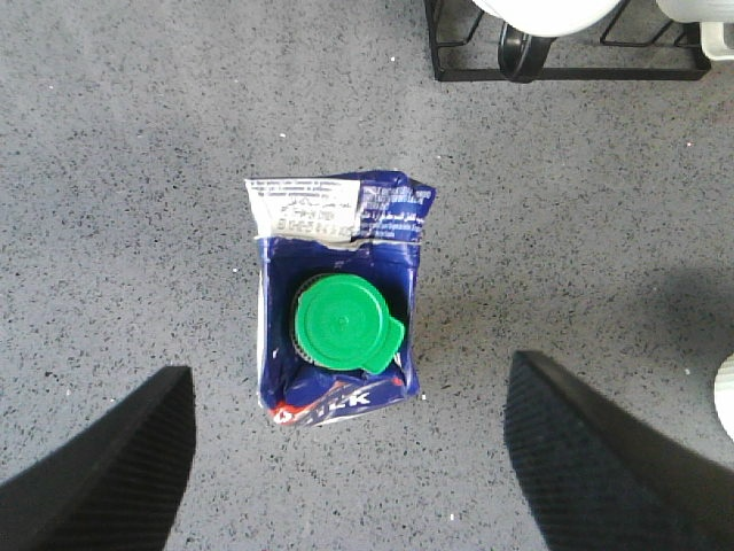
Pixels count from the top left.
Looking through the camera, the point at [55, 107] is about 41.8 cm away.
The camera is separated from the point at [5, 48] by 42.8 cm.
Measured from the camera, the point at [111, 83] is 42.9 cm away.
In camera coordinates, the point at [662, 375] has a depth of 40.1 cm.
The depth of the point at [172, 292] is 38.6 cm.
